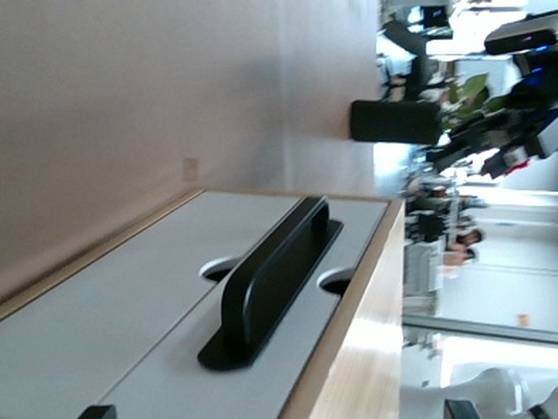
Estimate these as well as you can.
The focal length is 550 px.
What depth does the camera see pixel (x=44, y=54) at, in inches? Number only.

14.1

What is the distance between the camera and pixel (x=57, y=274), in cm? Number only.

37.7

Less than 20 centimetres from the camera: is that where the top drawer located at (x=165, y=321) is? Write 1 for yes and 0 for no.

0

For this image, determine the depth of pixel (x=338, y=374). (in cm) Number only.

27.8

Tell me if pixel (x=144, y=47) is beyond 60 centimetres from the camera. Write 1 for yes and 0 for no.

0

